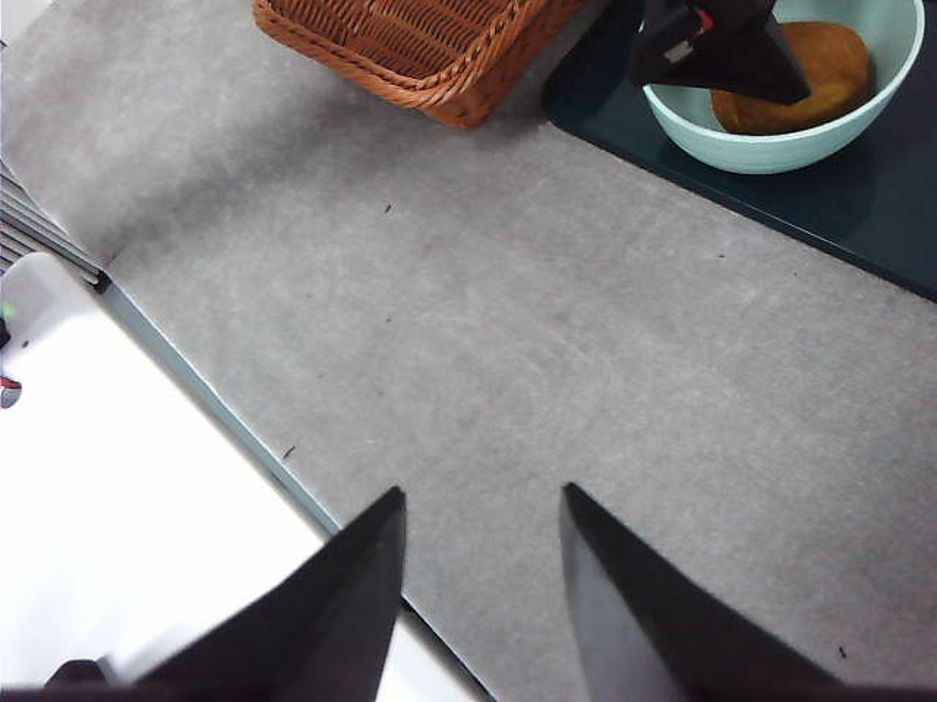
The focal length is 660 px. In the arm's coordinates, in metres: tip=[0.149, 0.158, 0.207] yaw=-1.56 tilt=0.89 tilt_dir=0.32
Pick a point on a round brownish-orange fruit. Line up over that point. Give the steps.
Round brownish-orange fruit: at (830, 51)
Spot straight below the gripper: (633, 606)
Error right in the image ≈ 0.115 m
Error up in the image ≈ 0.222 m
Image right, in the arm's axes = (cos(yaw), sin(yaw)) = (cos(-1.56), sin(-1.56)) = (0.011, -1.000)
Image up, in the arm's axes = (-sin(yaw), cos(yaw)) = (1.000, 0.011)
Move = error right * image right + error up * image up = 0.115 * (0.011, -1.000) + 0.222 * (1.000, 0.011) = (0.223, -0.113) m
Target = tip + move = (0.149, 0.158) + (0.223, -0.113) = (0.372, 0.045) m
Distance to move = sqrt(0.223^2 + (-0.113)^2) = 0.250 m
Lined up to begin with (within 0.02 m)? 0.250 >= 0.02, so no
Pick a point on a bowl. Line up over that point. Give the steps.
Bowl: at (889, 25)
Spot straight below the gripper: (633, 606)
Error right in the image ≈ 0.143 m
Error up in the image ≈ 0.233 m
Image right, in the arm's axes = (cos(yaw), sin(yaw)) = (cos(-1.56), sin(-1.56)) = (0.011, -1.000)
Image up, in the arm's axes = (-sin(yaw), cos(yaw)) = (1.000, 0.011)
Move = error right * image right + error up * image up = 0.143 * (0.011, -1.000) + 0.233 * (1.000, 0.011) = (0.235, -0.140) m
Target = tip + move = (0.149, 0.158) + (0.235, -0.140) = (0.384, 0.018) m
Distance to move = sqrt(0.235^2 + (-0.140)^2) = 0.274 m
Lined up to begin with (within 0.02 m)? 0.274 >= 0.02, so no
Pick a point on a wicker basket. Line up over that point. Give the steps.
Wicker basket: at (437, 57)
Spot straight below the gripper: (633, 606)
Error right in the image ≈ -0.090 m
Error up in the image ≈ 0.331 m
Image right, in the arm's axes = (cos(yaw), sin(yaw)) = (cos(-1.56), sin(-1.56)) = (0.011, -1.000)
Image up, in the arm's axes = (-sin(yaw), cos(yaw)) = (1.000, 0.011)
Move = error right * image right + error up * image up = -0.090 * (0.011, -1.000) + 0.331 * (1.000, 0.011) = (0.330, 0.094) m
Target = tip + move = (0.149, 0.158) + (0.330, 0.094) = (0.479, 0.252) m
Distance to move = sqrt(0.330^2 + 0.094^2) = 0.343 m
Lined up to begin with (within 0.02 m)? 0.343 >= 0.02, so no
